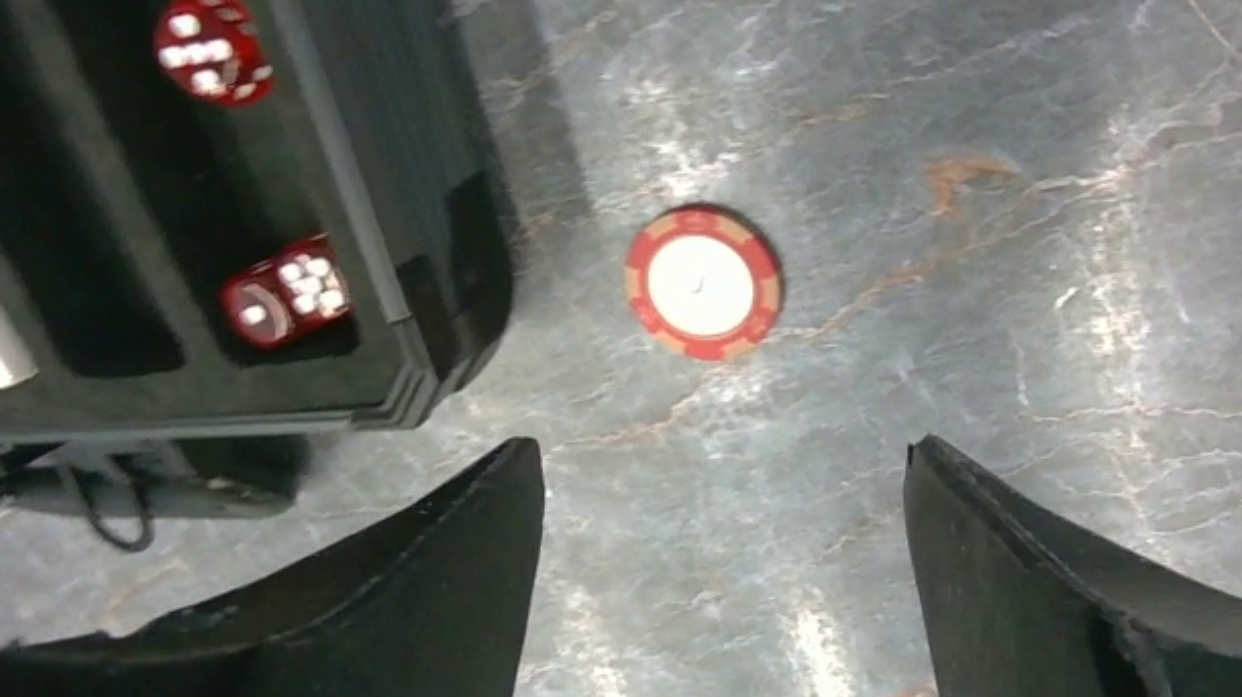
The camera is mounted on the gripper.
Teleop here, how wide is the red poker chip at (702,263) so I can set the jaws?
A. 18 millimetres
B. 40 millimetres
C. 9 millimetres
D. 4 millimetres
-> B.
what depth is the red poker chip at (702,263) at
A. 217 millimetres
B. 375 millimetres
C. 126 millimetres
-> A.
